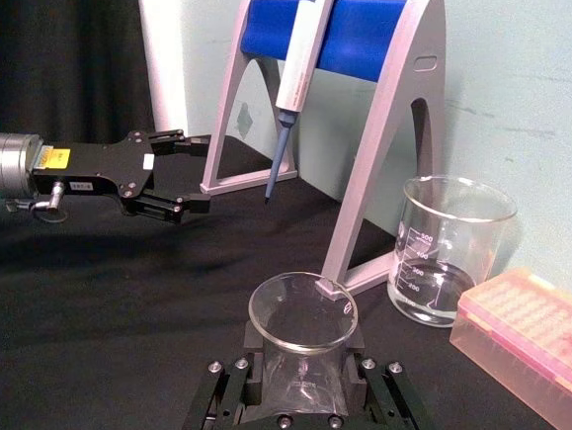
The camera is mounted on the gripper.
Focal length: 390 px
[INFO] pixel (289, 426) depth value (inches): 4.0
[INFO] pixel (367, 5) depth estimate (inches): 13.4
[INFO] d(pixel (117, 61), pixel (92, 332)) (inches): 30.6
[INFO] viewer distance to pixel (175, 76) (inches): 39.4
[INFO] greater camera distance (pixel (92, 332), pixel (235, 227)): pixel (235, 227)
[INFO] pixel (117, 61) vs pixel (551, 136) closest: pixel (551, 136)
